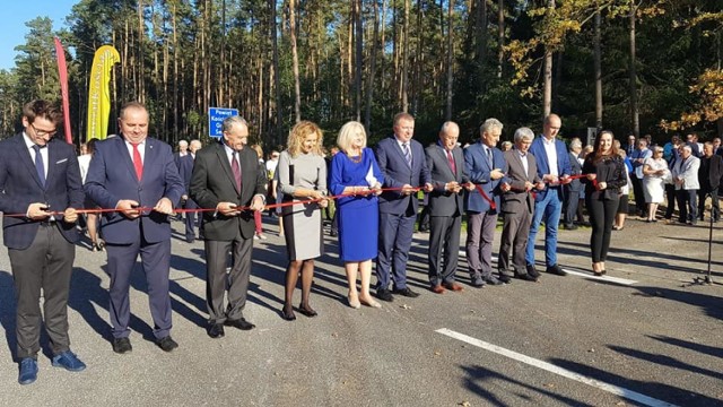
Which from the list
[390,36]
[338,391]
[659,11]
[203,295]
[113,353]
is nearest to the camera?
[338,391]

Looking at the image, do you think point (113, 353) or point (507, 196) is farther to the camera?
point (507, 196)

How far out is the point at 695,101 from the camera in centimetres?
2008

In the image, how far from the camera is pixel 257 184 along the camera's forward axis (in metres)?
5.46

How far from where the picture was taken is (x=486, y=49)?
28312 mm

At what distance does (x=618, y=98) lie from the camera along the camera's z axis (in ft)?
77.0

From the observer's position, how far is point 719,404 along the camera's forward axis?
3770 millimetres

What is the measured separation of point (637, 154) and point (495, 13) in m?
22.0

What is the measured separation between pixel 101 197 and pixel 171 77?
5687 cm

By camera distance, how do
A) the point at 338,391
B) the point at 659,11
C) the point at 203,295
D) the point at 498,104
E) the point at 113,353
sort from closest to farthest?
the point at 338,391 < the point at 113,353 < the point at 203,295 < the point at 659,11 < the point at 498,104

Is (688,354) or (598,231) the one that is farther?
(598,231)

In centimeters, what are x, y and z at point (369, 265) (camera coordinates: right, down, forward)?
(10, 70, 620)

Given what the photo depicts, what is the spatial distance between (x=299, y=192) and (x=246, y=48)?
50.3 m

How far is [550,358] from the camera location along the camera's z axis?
15.0 feet

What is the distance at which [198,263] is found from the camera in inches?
345

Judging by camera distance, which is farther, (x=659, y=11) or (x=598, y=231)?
(x=659, y=11)

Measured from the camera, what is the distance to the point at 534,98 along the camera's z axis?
22969 millimetres

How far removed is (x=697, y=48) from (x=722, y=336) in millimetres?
20204

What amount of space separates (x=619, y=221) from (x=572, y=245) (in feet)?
9.89

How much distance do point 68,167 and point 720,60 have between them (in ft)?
67.7

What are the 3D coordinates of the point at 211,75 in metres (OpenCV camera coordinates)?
(-14.75, -12.64, 53.47)

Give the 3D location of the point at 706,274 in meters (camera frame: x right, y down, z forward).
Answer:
(5.09, 1.04, 8.00)

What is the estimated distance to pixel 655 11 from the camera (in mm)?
15367
